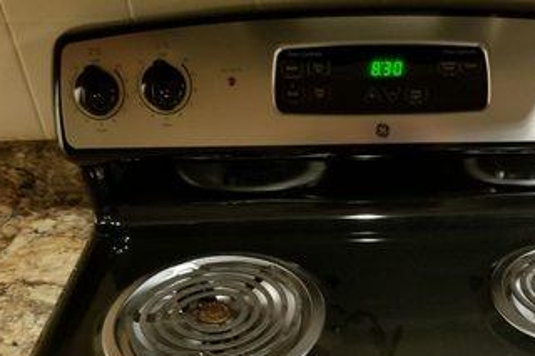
> The spot at pixel (346, 191) — depth?
1.4 m
> The control knob at (97, 92) — depth?
1.3 m
> The stove control panel at (377, 81) — depth?
1.3 m
> The spot at pixel (268, 106) — depth?
1.3 m
> The spot at pixel (403, 330) — depth?
1.3 m
> The spot at pixel (89, 87) — depth?
1.3 m
> The stove control panel at (377, 81) and the control knob at (97, 92): distance?
0.3 m
> Estimate how far the spot at pixel (346, 191) lies from the spot at pixel (403, 330) in the physical scene.
0.2 m
